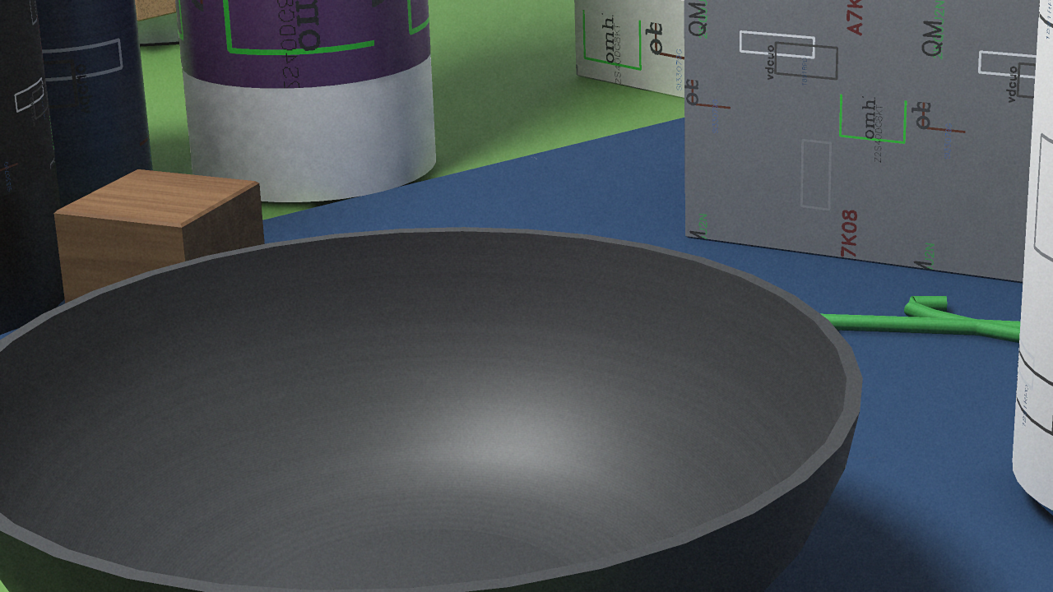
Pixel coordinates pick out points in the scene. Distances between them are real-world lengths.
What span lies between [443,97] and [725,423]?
403 mm

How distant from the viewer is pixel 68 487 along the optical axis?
408 millimetres

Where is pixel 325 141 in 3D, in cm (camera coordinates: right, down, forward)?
(-6.8, -5.2, 66.6)

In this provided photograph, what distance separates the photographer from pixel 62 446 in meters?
0.413

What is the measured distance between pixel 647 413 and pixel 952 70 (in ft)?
0.590

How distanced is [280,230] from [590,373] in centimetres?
21.8

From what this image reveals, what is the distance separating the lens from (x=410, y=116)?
683mm

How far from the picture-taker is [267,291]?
18.00 inches

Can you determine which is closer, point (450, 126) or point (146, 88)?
point (450, 126)

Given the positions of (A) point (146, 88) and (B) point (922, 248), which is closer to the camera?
(B) point (922, 248)

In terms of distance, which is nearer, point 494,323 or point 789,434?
point 789,434

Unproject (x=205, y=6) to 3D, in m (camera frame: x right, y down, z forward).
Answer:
(-0.107, -0.097, 0.659)

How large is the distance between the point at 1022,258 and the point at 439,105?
0.955 ft

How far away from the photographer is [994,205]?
0.572 m

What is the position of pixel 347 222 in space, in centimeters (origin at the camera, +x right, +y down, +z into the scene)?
(-5.9, -2.4, 65.0)

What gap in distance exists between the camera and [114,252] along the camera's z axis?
0.535 m

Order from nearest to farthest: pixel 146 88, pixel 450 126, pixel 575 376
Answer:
pixel 575 376, pixel 450 126, pixel 146 88

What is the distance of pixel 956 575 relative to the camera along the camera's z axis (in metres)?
0.416

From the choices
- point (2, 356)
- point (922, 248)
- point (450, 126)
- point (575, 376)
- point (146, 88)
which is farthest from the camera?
point (146, 88)

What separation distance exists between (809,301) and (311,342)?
0.561 ft

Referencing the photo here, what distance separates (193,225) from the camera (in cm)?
52.9

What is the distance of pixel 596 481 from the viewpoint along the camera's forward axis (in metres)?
0.438

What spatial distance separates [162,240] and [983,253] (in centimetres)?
23.7
